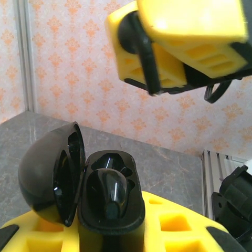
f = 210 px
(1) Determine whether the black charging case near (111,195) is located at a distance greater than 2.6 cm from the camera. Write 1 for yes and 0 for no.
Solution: 1
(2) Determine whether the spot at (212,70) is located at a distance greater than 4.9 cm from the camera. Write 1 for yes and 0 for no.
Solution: 1
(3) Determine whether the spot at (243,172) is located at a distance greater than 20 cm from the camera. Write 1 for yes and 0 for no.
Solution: 1
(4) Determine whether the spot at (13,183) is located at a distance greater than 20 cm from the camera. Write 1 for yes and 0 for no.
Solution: 1
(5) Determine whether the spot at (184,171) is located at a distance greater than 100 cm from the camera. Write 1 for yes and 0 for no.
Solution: 0
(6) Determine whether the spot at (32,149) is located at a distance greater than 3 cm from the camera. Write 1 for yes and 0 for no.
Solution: 1
